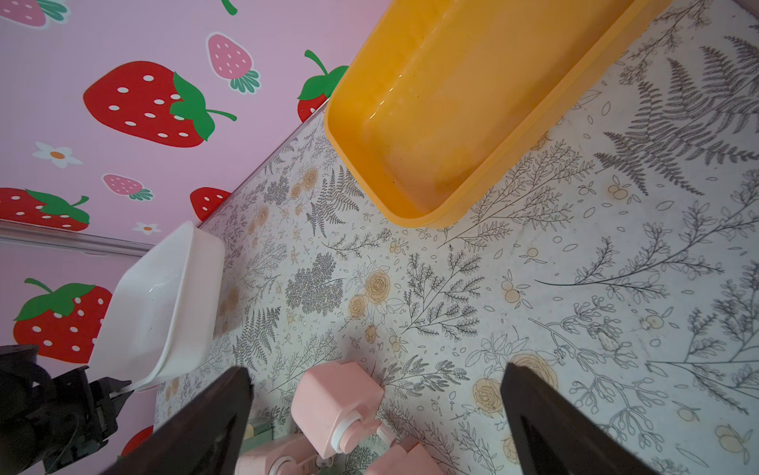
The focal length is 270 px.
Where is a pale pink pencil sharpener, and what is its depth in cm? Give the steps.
Location: (338, 394)
Edge pixels: (293, 418), (382, 397)
Size in pixels = sqrt((382 - 293)^2 + (418 - 397)^2) = 91 px
Physical size: about 9.6 cm
Distance from the camera = focal length * physical size / size in pixels = 270 * 9.6 / 91 = 28.5 cm
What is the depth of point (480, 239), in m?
0.28
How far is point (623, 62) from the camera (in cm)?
23.8
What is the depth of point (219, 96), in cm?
48.4
